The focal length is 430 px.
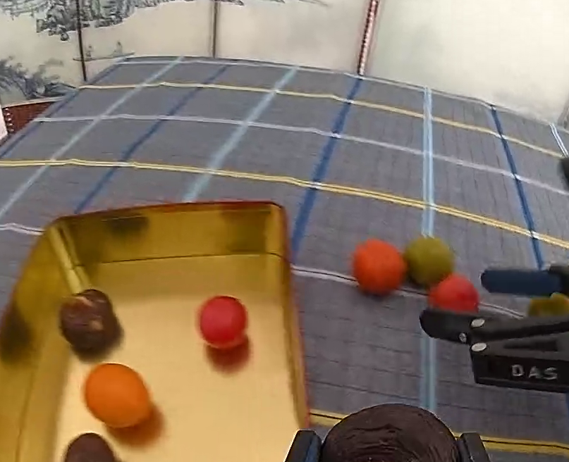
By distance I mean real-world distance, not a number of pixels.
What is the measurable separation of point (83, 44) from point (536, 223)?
56.96 inches

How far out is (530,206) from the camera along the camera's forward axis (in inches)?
15.60

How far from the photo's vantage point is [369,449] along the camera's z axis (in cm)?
9.3

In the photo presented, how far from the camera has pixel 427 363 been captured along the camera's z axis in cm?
25.1

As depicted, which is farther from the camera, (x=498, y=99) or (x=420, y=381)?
(x=498, y=99)

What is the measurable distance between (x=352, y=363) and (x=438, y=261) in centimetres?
9.4

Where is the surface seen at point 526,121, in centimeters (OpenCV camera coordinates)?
(35.8, -18.9, 58.6)

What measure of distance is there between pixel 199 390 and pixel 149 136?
0.33 metres

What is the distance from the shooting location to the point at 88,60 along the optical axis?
1.30 metres

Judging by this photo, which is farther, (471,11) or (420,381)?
(471,11)

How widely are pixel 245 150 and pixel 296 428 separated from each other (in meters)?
0.30

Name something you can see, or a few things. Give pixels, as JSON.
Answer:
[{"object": "gold tin", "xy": [282, 275]}]

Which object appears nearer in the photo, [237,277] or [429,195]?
[237,277]

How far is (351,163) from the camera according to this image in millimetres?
432

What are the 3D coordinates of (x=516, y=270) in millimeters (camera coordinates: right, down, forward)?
(153, 22, 258)

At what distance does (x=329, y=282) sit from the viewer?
0.30 m

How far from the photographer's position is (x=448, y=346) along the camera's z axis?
26.1 cm

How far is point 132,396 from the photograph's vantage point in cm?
20.7
